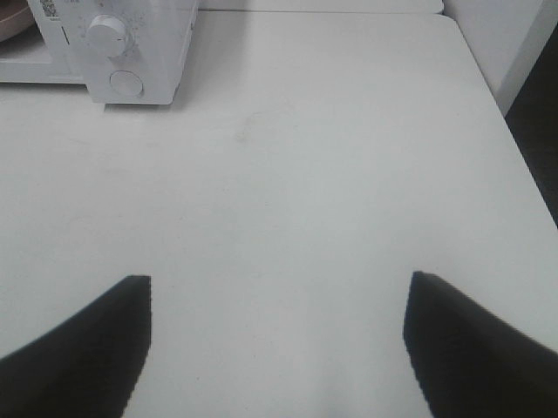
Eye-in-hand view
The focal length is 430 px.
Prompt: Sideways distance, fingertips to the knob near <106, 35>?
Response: left by 6.3in

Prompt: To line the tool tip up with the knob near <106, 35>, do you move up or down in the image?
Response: up

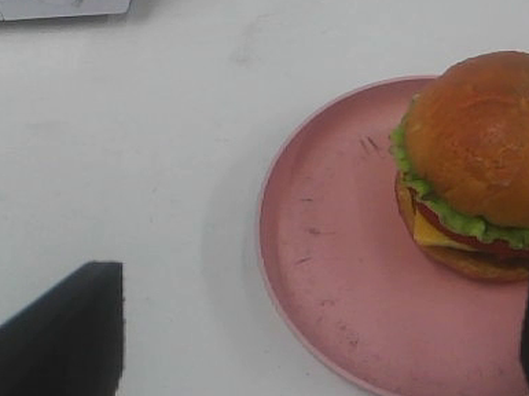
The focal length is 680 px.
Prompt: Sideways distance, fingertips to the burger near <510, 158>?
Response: right by 3.6in

